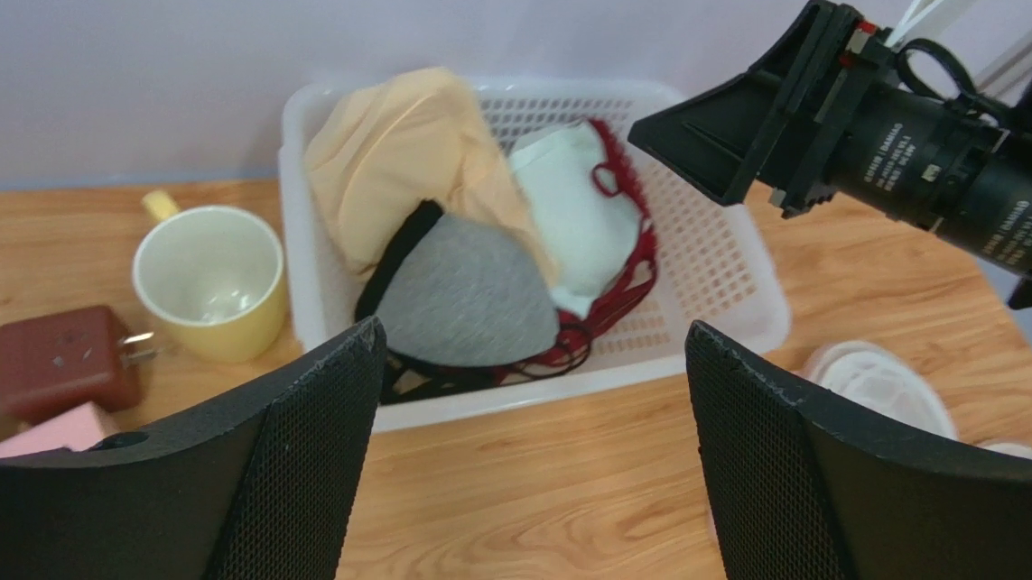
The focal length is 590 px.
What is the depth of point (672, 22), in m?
0.487
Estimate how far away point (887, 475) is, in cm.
6.4
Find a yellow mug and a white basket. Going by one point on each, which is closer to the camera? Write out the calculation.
Yellow mug: at (209, 285), depth ≈ 41.5 cm
White basket: at (720, 288), depth ≈ 49.4 cm
Depths: 41.5 < 49.4
Closer to the camera: yellow mug
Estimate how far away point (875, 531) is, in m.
0.066
